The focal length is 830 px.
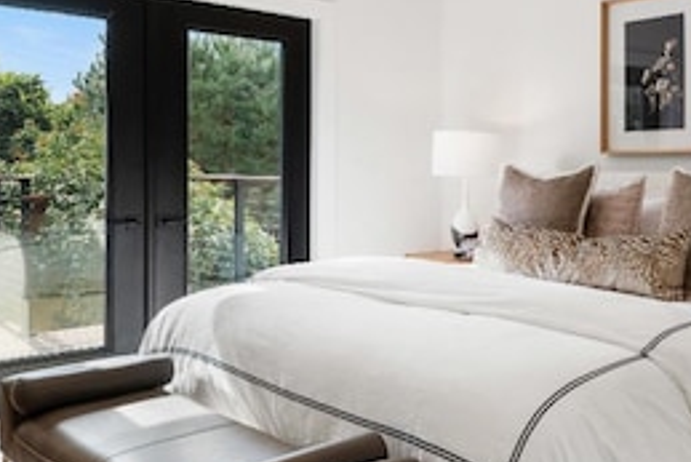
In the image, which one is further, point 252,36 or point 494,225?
point 252,36

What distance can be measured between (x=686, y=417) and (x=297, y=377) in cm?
103

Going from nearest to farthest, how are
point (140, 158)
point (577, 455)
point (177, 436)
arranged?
point (577, 455) → point (177, 436) → point (140, 158)

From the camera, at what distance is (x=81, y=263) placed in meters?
4.39

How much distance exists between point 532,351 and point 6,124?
305 cm

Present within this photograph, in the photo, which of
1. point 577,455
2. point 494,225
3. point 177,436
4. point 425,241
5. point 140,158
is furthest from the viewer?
point 425,241

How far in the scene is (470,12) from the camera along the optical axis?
5.14 metres

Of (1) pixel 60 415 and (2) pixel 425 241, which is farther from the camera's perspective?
(2) pixel 425 241

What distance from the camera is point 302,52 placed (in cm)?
493

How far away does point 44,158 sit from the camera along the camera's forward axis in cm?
426

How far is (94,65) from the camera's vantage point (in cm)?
435

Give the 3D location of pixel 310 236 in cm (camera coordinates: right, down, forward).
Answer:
(-17, 2, 499)

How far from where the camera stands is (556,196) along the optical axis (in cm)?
365

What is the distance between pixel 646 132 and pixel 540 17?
1037 millimetres

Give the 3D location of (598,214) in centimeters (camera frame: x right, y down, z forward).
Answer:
(113, -7, 356)

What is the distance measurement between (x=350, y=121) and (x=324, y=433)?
3098 millimetres

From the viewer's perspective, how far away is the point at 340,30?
4.97 meters

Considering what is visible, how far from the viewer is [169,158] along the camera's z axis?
4.54 m

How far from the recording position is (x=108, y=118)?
14.4 feet

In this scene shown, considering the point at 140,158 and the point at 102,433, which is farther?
the point at 140,158

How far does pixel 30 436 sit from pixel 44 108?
208 centimetres

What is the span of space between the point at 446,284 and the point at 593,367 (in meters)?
0.95

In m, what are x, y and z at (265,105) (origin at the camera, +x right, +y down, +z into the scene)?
(-0.42, -0.72, 4.86)
